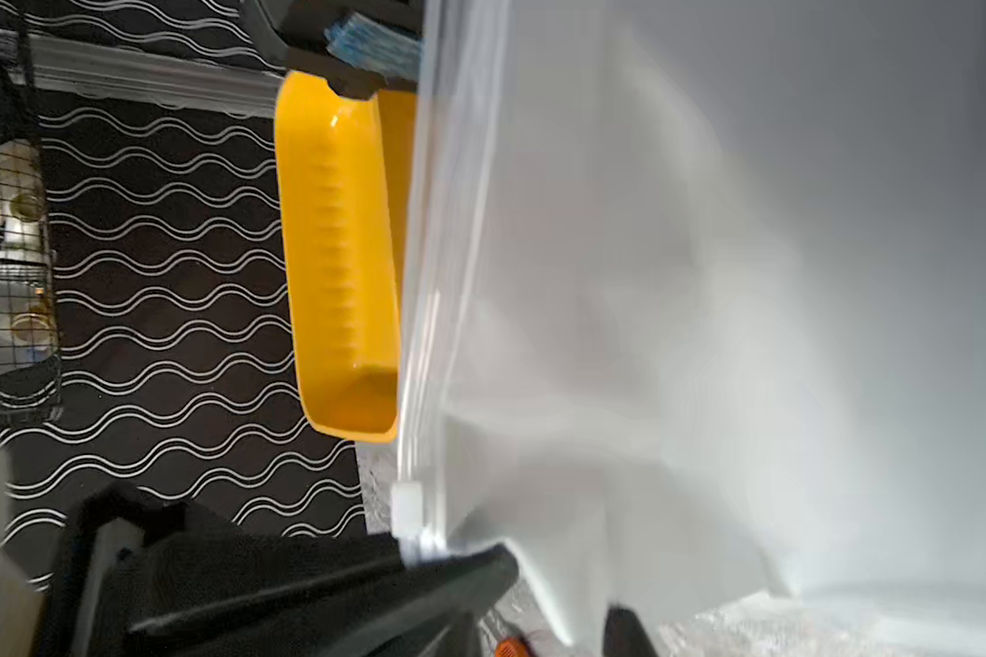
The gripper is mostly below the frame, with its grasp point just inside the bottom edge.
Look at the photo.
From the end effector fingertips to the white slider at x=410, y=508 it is 5.0 cm.
